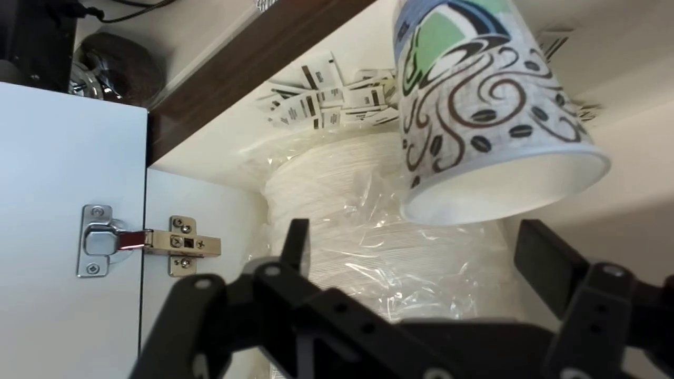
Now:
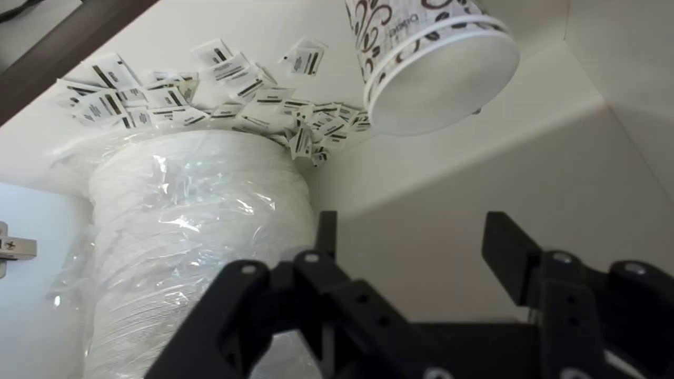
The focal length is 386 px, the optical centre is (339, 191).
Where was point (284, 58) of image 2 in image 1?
hidden
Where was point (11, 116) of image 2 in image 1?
[211, 118]
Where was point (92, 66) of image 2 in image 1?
[302, 66]
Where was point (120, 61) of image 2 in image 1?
[331, 59]
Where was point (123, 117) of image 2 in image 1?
[315, 118]
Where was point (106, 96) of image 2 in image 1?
[307, 97]
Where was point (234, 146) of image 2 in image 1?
hidden
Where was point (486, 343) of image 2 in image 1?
on the gripper
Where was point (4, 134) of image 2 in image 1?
[202, 135]
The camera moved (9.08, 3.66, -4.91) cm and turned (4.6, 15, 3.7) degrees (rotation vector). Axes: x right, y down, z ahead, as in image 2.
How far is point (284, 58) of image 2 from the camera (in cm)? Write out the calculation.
In image 1: hidden, so can't triangulate
Depth by eye: about 33.8 cm
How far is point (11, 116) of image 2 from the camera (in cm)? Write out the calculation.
In image 1: (211, 118)
Lens distortion: small
Corrected for the turn = (211, 118) rotated by (-4.6, -15, -3.7) degrees = (83, 155)
Parallax in x = 83 - 11 = 72 px
Pixels from centre = 83 - 339 = -256 px
Depth = (focal length * move right - pixels from centre * move ahead) / parallax = (386 * 9.08 - (-256) * (-4.91)) / 72 = (3504.88 - 1256.96) / 72 = 2247.92 / 72 = 31.2 cm
